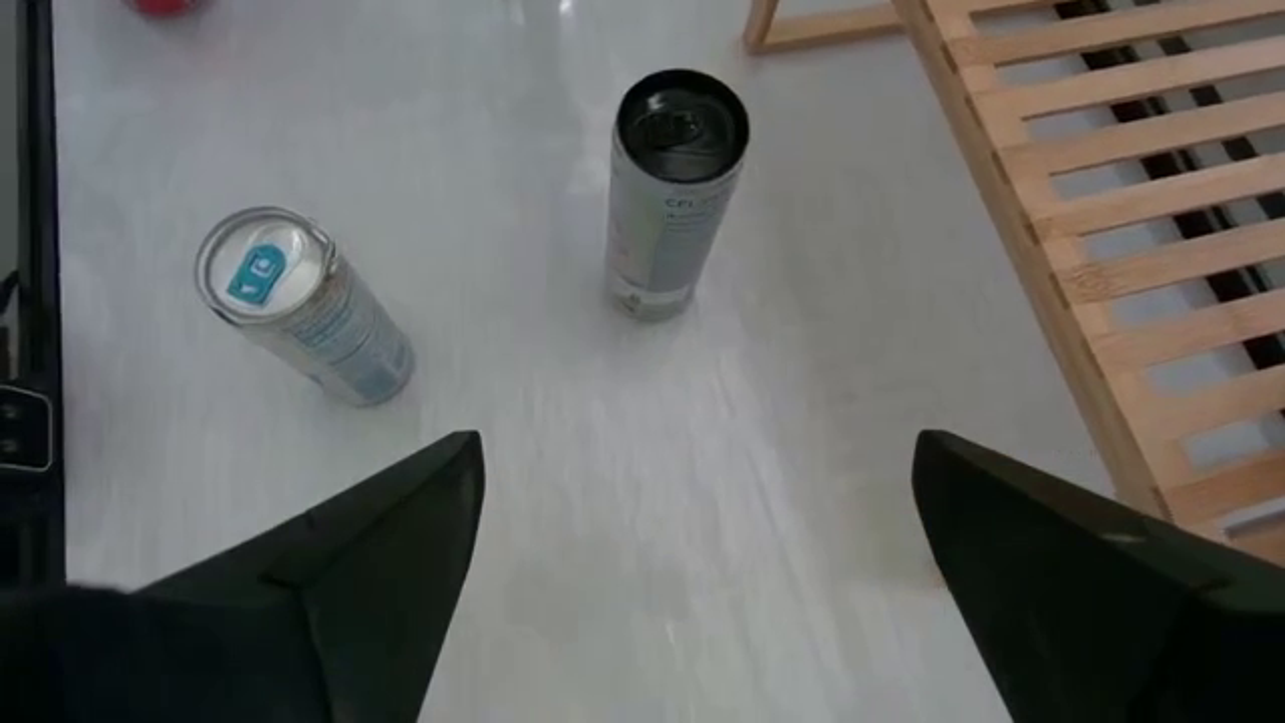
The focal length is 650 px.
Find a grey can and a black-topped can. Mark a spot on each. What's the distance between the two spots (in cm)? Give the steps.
Grey can: pixel (278, 284), depth ≈ 25.7 cm
Black-topped can: pixel (679, 139), depth ≈ 26.7 cm
Difference in the image plane ≈ 17.1 cm
Depth difference = 26.7 − 25.7 = 1.0 cm
Straight-line distance = √(difference in the image plane² + depth difference²) = √(17.1² + 1.0²) = 17.1 cm
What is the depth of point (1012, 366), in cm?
41.5
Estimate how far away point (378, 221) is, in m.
0.413
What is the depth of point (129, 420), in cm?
36.8
